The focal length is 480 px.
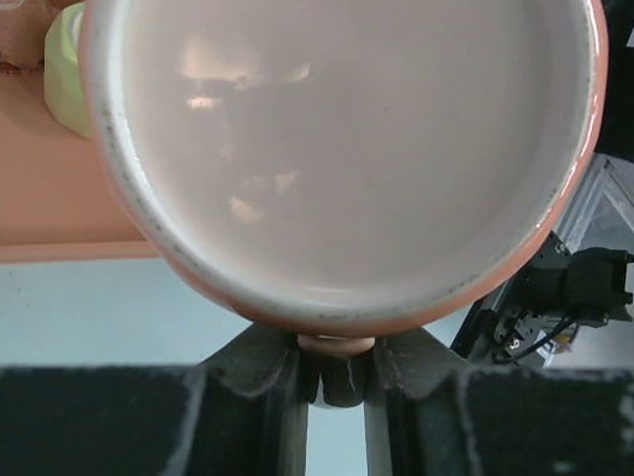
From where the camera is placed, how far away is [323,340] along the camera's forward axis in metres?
0.092

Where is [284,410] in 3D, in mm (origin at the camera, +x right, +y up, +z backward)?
(-4, -23, -64)

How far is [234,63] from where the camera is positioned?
3.25 inches

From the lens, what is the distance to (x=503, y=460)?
0.100 feet

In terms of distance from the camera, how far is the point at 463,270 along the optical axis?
0.085 meters

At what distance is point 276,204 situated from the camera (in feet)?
0.281

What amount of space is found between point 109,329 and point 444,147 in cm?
40.7

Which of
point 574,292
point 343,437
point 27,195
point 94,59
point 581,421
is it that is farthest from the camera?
point 574,292

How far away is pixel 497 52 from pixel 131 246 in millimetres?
384

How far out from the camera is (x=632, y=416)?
32mm

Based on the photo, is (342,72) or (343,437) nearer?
(342,72)

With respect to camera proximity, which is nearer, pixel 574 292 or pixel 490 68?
pixel 490 68

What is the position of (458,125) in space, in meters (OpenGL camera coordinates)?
(0.026, 0.021, -0.087)

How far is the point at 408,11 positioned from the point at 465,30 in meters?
0.011

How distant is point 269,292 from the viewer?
8.3 cm

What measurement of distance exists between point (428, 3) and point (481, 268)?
48mm

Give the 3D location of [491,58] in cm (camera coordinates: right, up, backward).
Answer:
(3.2, 3.3, -8.5)

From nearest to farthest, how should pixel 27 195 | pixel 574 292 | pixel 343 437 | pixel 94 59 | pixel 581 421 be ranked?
pixel 581 421 → pixel 94 59 → pixel 27 195 → pixel 343 437 → pixel 574 292

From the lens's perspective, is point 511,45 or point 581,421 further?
point 511,45

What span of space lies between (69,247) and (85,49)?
0.361m

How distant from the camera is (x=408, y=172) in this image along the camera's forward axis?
0.087 meters

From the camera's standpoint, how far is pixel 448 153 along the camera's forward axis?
8.7cm

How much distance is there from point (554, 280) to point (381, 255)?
59.5 cm
